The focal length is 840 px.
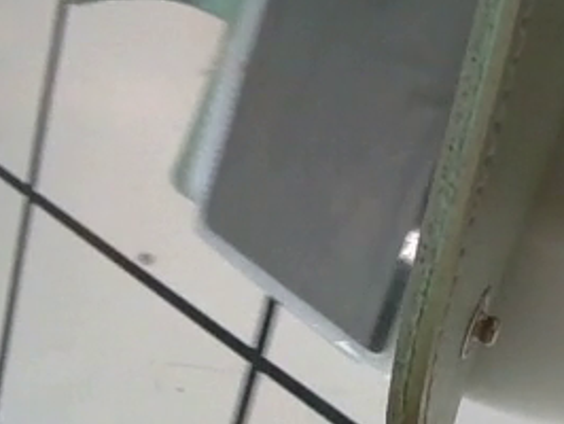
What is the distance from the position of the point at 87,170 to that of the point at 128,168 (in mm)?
18

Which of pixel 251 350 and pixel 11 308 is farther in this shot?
pixel 11 308

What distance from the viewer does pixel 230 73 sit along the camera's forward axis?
173 millimetres

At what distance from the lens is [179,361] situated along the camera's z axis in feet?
0.73

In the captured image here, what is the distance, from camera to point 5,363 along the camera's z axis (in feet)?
0.93

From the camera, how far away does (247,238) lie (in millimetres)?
176

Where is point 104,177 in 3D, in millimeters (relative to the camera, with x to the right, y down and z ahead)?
(-48, -10, 237)

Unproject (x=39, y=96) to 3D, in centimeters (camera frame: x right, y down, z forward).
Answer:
(-7.0, -3.4, 25.4)

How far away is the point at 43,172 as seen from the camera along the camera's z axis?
10.14 inches

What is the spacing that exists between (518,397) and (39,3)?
17.6 centimetres

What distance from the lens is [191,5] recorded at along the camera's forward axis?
7.80 inches

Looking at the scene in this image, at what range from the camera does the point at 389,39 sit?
14.6 centimetres

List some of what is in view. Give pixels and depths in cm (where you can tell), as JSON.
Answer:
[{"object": "black credit card", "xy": [325, 115], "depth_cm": 15.8}, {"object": "card holder", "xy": [545, 75]}]

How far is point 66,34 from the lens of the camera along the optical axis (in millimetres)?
243

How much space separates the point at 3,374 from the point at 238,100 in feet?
0.51

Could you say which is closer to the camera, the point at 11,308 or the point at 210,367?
the point at 210,367

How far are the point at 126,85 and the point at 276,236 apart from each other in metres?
0.08

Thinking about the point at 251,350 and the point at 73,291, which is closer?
the point at 251,350
